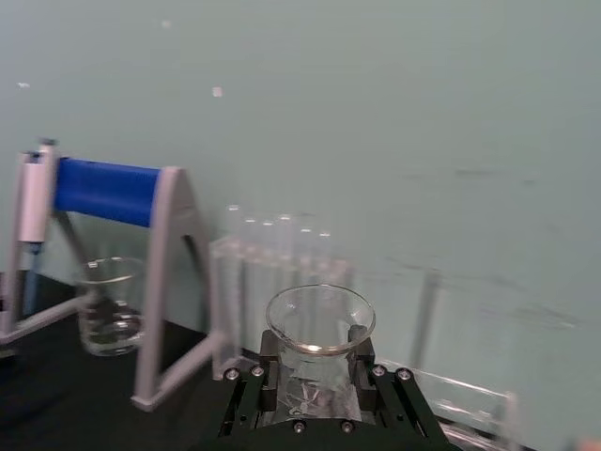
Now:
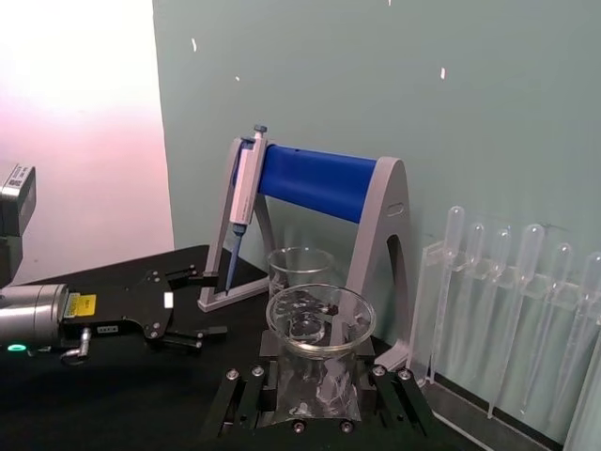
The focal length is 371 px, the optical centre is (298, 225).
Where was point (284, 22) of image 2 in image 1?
[68, 32]
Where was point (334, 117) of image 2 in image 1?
[131, 130]
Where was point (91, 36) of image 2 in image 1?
out of view
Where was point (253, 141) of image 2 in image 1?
[39, 155]
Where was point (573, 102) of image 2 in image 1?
[304, 121]
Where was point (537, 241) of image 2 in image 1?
[288, 226]
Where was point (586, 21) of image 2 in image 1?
[303, 63]
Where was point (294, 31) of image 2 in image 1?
[81, 43]
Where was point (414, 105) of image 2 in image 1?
[198, 120]
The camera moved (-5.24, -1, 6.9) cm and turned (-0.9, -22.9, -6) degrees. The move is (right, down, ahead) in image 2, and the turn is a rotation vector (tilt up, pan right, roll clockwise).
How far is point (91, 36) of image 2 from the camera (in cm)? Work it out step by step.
In image 1: out of view, so can't triangulate
Depth by eye ≈ 85.4 cm
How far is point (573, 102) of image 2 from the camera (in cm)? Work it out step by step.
In image 1: (304, 121)
Lens distortion: small
Without the rotation = (304, 121) rotated by (0.9, 22.9, 6) degrees = (475, 114)
Disparity in x = 475 − 573 = -98 px
Pixels from centre = 475 − 298 = 177 px
Depth = (focal length × move right − pixels from centre × move ahead) ÷ disparity = (371 × (-5.24) − 177 × 6.9) ÷ (-98) = (-1944.04 − 1221.3) ÷ (-98) = -3165.34 ÷ (-98) = 32.3 cm
